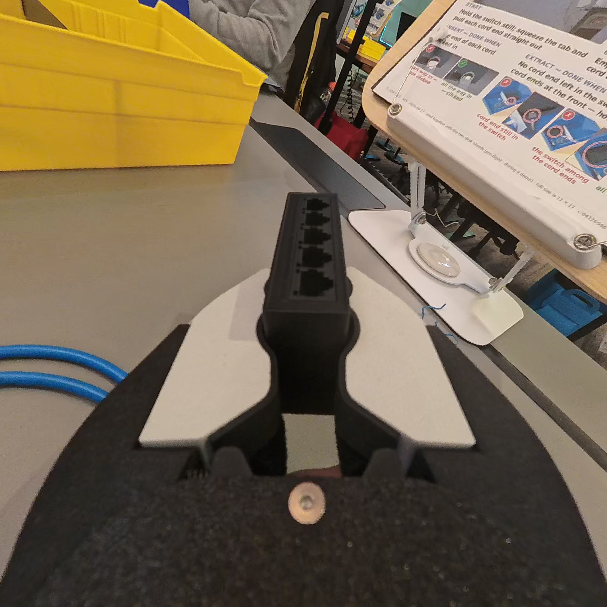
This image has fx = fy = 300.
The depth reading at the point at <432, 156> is 263 mm.
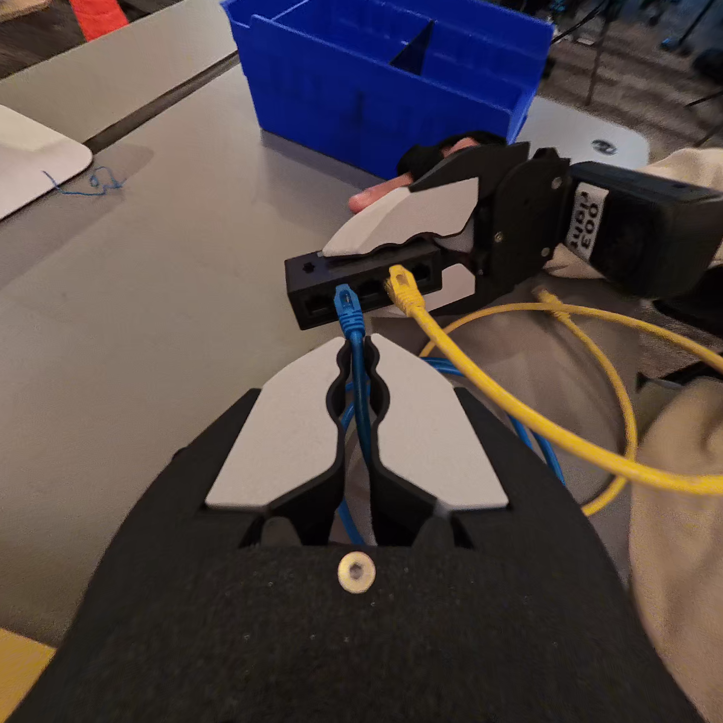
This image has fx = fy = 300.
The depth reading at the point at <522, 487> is 66 mm.
